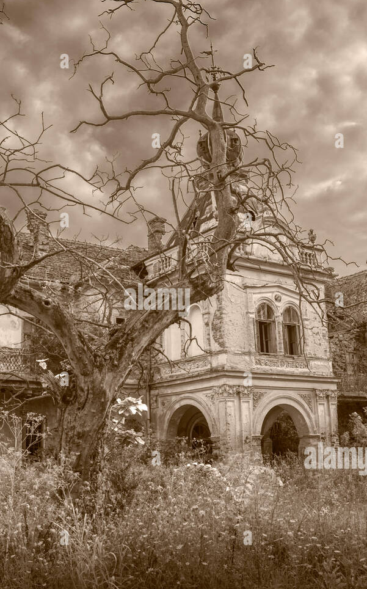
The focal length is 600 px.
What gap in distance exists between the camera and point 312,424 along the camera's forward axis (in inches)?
823

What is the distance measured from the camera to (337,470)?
16362 mm

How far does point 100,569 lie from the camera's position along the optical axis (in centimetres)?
526

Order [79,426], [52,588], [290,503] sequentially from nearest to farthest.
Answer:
[52,588] < [79,426] < [290,503]

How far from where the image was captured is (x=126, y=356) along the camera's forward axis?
756 cm

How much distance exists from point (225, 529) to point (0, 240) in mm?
4174

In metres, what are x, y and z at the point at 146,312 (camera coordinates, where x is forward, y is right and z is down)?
(7.78, -0.48, 0.24)

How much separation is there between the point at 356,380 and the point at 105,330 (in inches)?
525

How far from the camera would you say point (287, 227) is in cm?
774

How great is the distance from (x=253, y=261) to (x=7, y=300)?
13979mm

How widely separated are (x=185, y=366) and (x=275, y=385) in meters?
3.13

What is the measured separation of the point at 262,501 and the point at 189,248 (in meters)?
3.69

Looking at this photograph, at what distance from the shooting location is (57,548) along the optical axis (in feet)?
18.7

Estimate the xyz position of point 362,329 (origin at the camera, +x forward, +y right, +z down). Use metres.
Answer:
(26.39, 7.73, 1.54)

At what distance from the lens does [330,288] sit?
1068 inches

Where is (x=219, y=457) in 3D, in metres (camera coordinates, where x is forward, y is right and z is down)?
(18.23, 1.10, 5.00)

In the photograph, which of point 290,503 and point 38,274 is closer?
point 290,503

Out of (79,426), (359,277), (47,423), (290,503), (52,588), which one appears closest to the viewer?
(52,588)

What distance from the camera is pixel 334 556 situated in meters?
6.81

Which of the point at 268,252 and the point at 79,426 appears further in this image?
the point at 268,252

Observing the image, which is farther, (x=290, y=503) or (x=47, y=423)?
(x=47, y=423)

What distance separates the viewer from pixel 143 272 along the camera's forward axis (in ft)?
77.8

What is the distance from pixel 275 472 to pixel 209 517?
7.07 m
